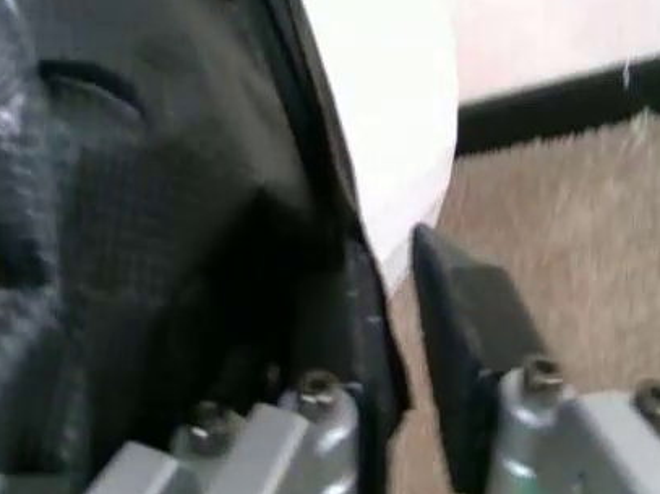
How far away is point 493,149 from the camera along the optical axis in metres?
0.58

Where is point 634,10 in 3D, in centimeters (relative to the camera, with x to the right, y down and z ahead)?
(26.5, -15.4, 46.3)

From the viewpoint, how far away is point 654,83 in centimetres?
49.8

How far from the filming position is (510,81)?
0.53m

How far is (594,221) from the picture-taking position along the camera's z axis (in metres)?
0.50

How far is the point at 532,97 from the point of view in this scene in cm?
53.6

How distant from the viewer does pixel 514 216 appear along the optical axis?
0.54 meters

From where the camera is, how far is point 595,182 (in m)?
0.52

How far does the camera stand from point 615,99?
20.36 inches

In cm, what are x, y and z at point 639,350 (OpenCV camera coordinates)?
(25.0, 6.3, 42.6)

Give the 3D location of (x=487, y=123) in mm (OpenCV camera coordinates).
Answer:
(166, -98, 563)

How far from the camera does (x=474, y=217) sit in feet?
1.81
